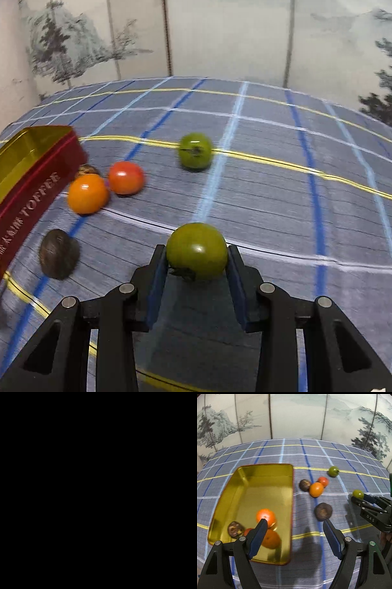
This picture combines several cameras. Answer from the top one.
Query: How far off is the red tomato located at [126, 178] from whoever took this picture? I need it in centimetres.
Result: 16.6
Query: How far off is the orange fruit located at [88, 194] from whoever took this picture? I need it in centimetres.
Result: 15.1
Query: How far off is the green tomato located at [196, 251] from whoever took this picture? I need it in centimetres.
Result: 10.0
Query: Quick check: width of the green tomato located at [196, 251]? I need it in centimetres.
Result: 3.4
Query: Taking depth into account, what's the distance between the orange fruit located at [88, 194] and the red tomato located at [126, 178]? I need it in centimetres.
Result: 3.7
